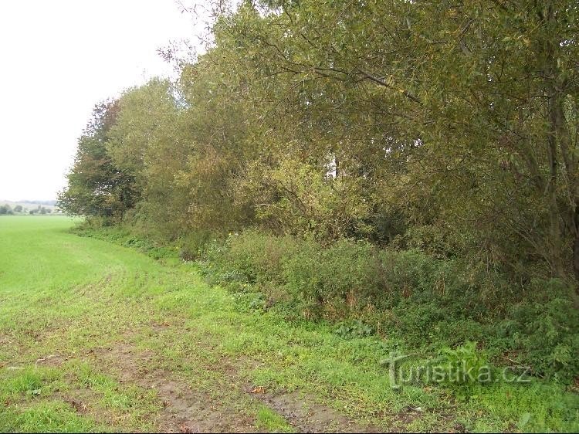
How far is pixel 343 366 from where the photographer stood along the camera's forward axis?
17.9 feet

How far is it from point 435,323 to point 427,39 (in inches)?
159

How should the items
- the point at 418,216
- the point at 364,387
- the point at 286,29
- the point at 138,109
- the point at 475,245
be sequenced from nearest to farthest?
the point at 364,387 → the point at 286,29 → the point at 475,245 → the point at 418,216 → the point at 138,109

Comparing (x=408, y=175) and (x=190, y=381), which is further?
(x=408, y=175)

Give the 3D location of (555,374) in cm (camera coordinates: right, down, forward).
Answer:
(292, 173, 462)

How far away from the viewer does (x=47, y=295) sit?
10.3 m

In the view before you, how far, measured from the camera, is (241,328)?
23.7ft

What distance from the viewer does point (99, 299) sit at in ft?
32.6

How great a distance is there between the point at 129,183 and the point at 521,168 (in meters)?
26.7

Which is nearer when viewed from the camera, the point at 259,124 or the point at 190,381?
the point at 190,381

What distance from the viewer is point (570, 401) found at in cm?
413

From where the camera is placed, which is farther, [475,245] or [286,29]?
[475,245]

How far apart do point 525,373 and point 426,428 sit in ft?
5.60

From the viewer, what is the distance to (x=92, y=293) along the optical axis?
1062cm

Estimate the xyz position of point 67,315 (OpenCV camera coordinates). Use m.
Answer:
(-4.46, 1.98, 8.45)

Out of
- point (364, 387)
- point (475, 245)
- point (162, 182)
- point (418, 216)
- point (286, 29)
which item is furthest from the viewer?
point (162, 182)

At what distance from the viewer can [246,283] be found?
389 inches

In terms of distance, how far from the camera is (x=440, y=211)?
7.48 m

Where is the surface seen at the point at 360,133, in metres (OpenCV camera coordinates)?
(1.14, -1.33, 6.72)

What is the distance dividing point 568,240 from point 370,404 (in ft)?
13.1

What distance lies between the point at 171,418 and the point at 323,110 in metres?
4.50

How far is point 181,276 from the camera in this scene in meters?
12.6

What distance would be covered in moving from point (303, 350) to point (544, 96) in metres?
4.55
